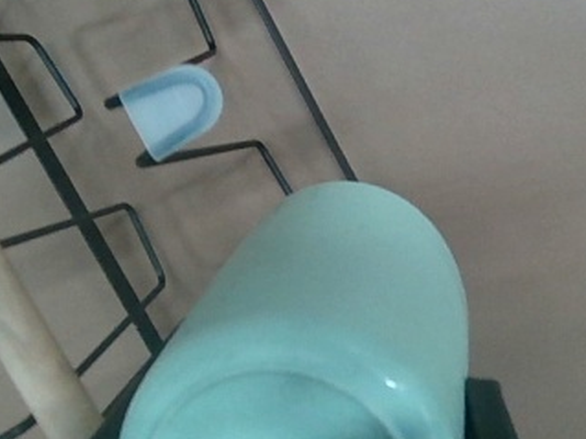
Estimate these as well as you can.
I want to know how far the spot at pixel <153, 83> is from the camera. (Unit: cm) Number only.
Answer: 18.9
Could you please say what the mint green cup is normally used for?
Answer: Holding drinks
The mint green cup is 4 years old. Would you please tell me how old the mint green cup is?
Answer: 4 years
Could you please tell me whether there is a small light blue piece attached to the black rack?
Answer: Yes, a small light blue piece is attached to the rack.
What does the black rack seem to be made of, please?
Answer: Coated metal wire
